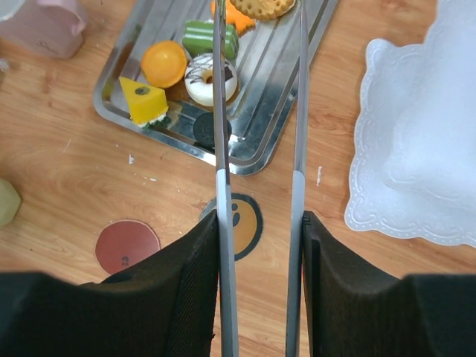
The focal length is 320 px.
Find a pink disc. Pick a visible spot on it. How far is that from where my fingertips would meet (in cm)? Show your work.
Where the fingertips would meet: pixel (263, 219), depth ≈ 14.9 cm
Pink disc: pixel (127, 243), depth ≈ 42.0 cm
Forward = object depth - fingertip depth = 42.0 - 14.9 = 27.1 cm
Right of the fingertips ≈ -19.1 cm
Down from the fingertips ≈ 6.9 cm
Straight-line distance = sqrt(forward^2 + right^2 + down^2) = sqrt(27.1^2 + (-19.1)^2 + 6.9^2) = 33.9 cm
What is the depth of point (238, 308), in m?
0.41
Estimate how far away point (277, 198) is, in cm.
41.8
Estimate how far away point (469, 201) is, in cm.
27.0
